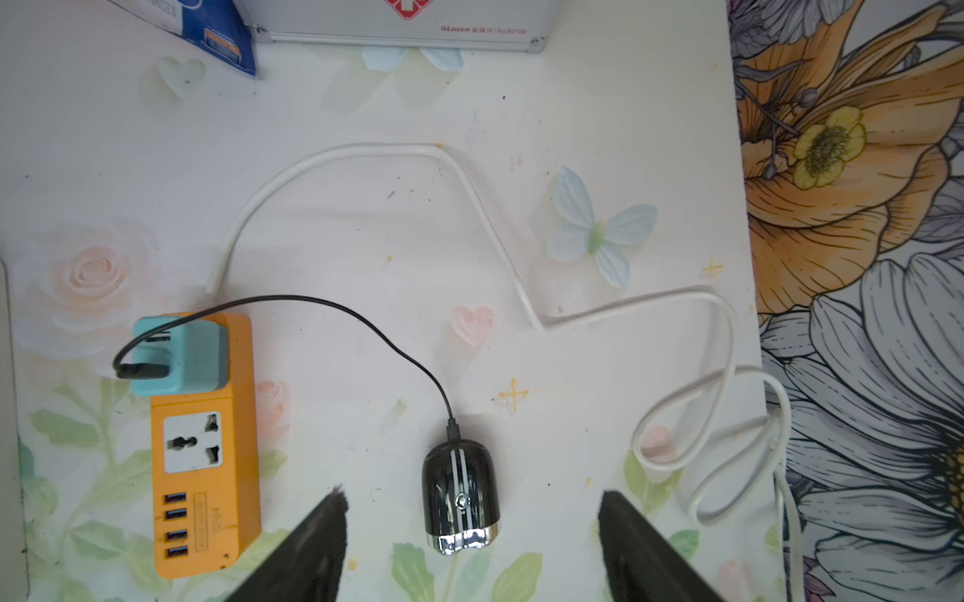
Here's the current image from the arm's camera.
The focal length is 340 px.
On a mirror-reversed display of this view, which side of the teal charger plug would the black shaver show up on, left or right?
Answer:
left
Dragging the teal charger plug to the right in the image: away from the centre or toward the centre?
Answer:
toward the centre
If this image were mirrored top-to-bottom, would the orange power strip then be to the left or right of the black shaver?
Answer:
left
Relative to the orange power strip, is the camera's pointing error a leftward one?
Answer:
no
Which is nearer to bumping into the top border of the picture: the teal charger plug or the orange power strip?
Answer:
the teal charger plug
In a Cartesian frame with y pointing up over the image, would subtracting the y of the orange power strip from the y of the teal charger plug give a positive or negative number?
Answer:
positive
